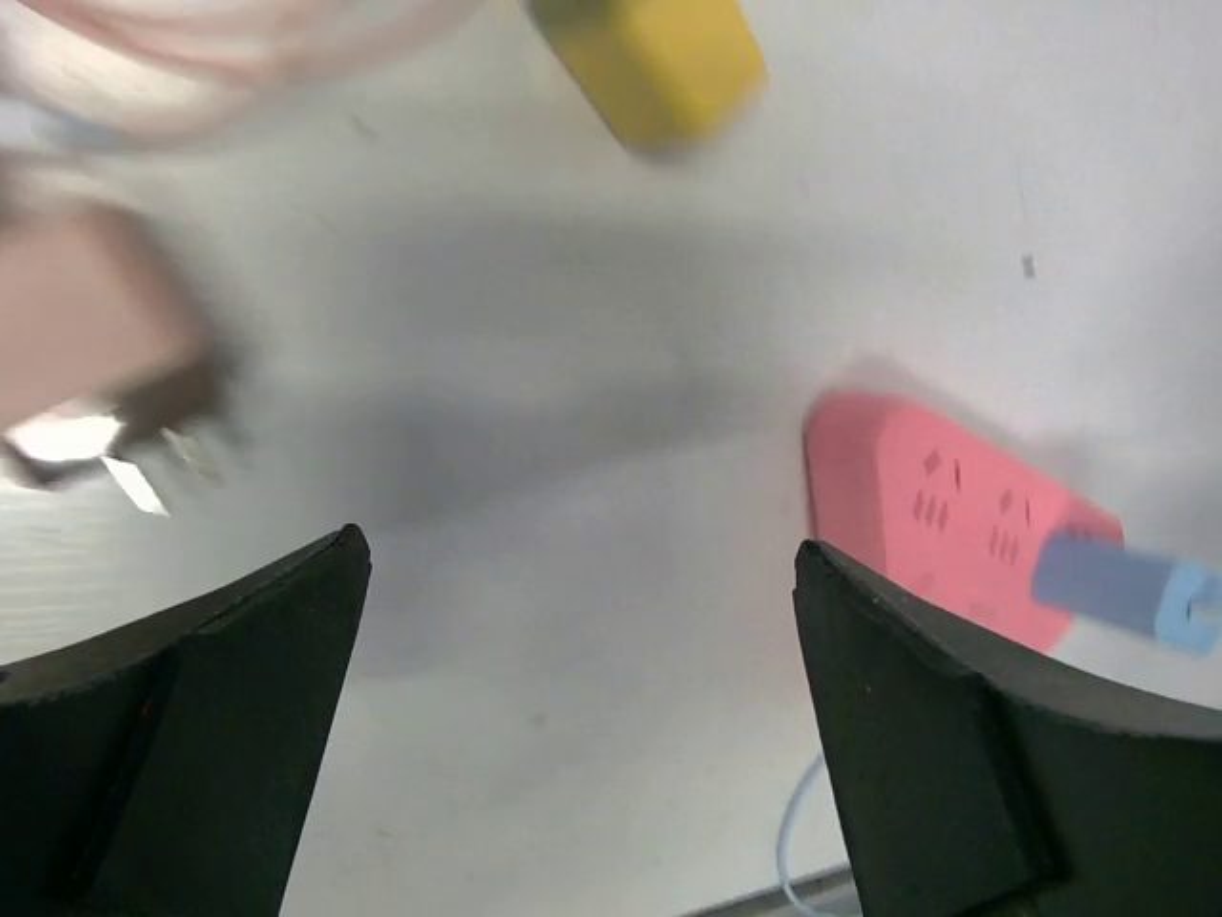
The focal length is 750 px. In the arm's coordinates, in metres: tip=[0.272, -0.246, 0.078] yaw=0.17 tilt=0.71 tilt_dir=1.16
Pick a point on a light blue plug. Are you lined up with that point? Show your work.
Light blue plug: at (1127, 587)
Spot straight below the gripper: (485, 458)
Offset right in the picture ≈ 0.192 m
Offset up in the picture ≈ -0.048 m
Picture right, in the arm's axes = (cos(yaw), sin(yaw)) = (cos(0.17), sin(0.17)) = (0.986, 0.169)
Picture up, in the arm's axes = (-sin(yaw), cos(yaw)) = (-0.169, 0.986)
Move = offset right × picture right + offset up × picture up = 0.192 × (0.986, 0.169) + (-0.048) × (-0.169, 0.986) = (0.197, -0.015) m
New position = tip + move = (0.272, -0.246) + (0.197, -0.015) = (0.469, -0.261) m
Distance to move = √(0.197² + (-0.015)²) = 0.198 m
Lined up (within 0.02 m)? 0.198 ≥ 0.02, so no
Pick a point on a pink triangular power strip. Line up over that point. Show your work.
Pink triangular power strip: at (936, 497)
Spot straight below the gripper: (485, 458)
Offset right in the picture ≈ 0.135 m
Offset up in the picture ≈ -0.019 m
Picture right, in the arm's axes = (cos(yaw), sin(yaw)) = (cos(0.17), sin(0.17)) = (0.986, 0.169)
Picture up, in the arm's axes = (-sin(yaw), cos(yaw)) = (-0.169, 0.986)
Move = offset right × picture right + offset up × picture up = 0.135 × (0.986, 0.169) + (-0.019) × (-0.169, 0.986) = (0.136, 0.004) m
New position = tip + move = (0.272, -0.246) + (0.136, 0.004) = (0.408, -0.242) m
Distance to move = √(0.136² + 0.004²) = 0.136 m
Already lined up (within 0.02 m)? 0.136 ≥ 0.02, so no
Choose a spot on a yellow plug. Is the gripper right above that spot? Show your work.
Yellow plug: at (650, 65)
Spot straight below the gripper: (485, 458)
Offset right in the picture ≈ 0.026 m
Offset up in the picture ≈ 0.094 m
Picture right, in the arm's axes = (cos(yaw), sin(yaw)) = (cos(0.17), sin(0.17)) = (0.986, 0.169)
Picture up, in the arm's axes = (-sin(yaw), cos(yaw)) = (-0.169, 0.986)
Move = offset right × picture right + offset up × picture up = 0.026 × (0.986, 0.169) + 0.094 × (-0.169, 0.986) = (0.010, 0.097) m
New position = tip + move = (0.272, -0.246) + (0.010, 0.097) = (0.282, -0.149) m
Distance to move = √(0.010² + 0.097²) = 0.098 m
Lined up (within 0.02 m)? 0.098 ≥ 0.02, so no
